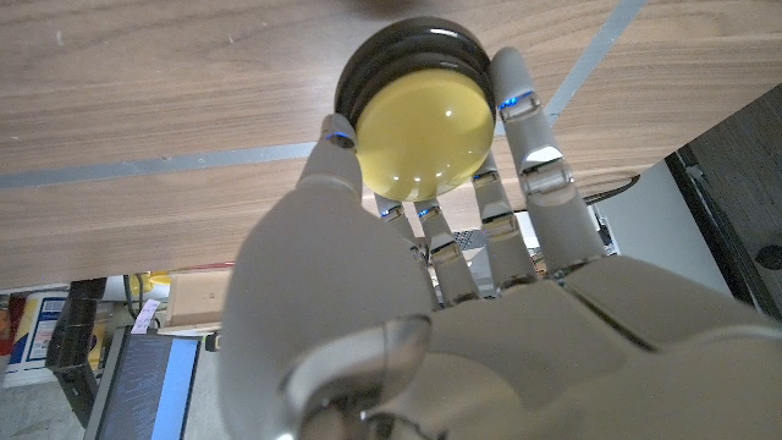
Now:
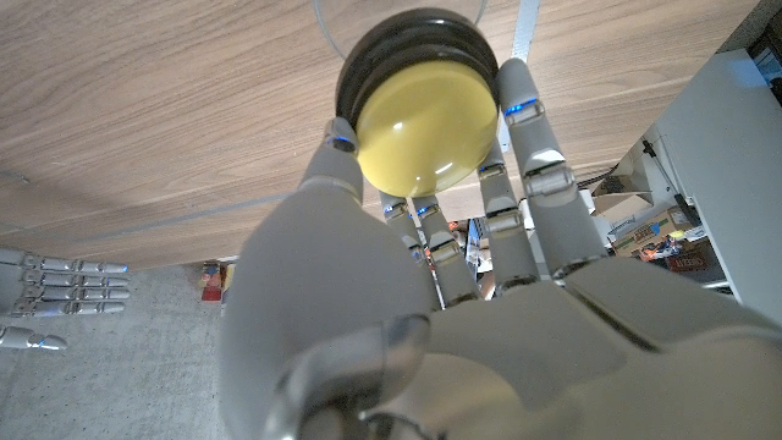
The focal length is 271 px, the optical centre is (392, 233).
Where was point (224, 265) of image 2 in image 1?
[18, 297]
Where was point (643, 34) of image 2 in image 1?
out of view
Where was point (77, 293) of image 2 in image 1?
out of view
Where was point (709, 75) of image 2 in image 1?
hidden
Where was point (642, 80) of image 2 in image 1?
out of view
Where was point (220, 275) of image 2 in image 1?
[8, 314]
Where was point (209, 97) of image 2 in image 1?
out of view
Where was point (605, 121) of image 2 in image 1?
[700, 96]
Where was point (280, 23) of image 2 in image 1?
out of view
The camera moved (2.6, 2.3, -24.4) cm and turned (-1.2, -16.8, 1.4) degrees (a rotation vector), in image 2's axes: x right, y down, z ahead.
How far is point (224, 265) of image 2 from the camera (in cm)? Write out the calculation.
Match in image 1: (18, 297)
Lens distortion: small
With the camera's turn undone = (18, 297) rotated by (1.2, 16.8, -1.4) degrees = (188, 281)
Parallax in x = 188 - 224 = -36 px
Pixels from centre = 188 - 392 = -204 px
Depth = (focal length × move right - pixels from centre × move ahead) / parallax = (271 × 2.6 - (-204) × (-24.4)) / (-36) = (704.6 - 4977.6) / (-36) = -4273 / (-36) = 118.7 cm
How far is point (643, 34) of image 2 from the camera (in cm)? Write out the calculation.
Match in image 1: out of view, so can't triangulate
Estimated depth ≈ 28.2 cm
